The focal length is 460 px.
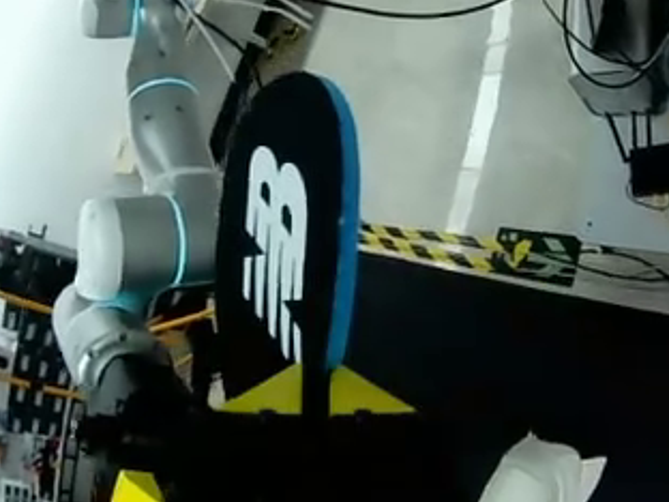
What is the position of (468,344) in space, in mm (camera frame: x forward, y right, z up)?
(513, 158, -112)

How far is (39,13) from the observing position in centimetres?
217.1

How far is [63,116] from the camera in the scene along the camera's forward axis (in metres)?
2.46

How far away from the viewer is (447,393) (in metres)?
0.51

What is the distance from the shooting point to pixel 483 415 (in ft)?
1.54

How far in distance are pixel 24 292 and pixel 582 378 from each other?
2.73 metres

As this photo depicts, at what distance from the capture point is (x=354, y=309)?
0.68 metres

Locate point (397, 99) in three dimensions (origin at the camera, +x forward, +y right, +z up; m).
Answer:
(1.922, 0.287, 0.668)

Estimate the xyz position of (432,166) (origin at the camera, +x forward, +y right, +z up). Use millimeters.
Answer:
(1672, 373, 317)

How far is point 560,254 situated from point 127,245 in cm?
115.3

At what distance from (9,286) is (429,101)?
2.48 m

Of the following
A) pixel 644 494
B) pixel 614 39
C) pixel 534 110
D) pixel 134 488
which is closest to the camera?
pixel 134 488

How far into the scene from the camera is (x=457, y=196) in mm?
1533

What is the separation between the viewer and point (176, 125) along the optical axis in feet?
1.46

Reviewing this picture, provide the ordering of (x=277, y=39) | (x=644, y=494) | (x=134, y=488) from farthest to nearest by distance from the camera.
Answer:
(x=277, y=39) → (x=644, y=494) → (x=134, y=488)

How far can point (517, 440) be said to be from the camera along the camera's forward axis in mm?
426

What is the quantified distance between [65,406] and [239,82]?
8.721 ft

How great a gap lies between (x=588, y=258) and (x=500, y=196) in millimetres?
383

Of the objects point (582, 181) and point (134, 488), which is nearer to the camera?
point (134, 488)

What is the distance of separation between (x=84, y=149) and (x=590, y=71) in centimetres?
284.4

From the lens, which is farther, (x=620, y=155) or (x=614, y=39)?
(x=620, y=155)

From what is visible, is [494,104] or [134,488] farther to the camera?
[494,104]

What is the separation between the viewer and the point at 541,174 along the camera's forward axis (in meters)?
1.28
